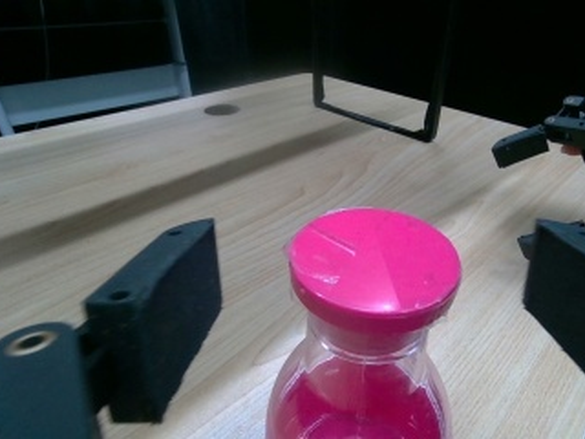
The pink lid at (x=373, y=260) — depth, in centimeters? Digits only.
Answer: 9.5
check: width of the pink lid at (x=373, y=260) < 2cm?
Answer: no
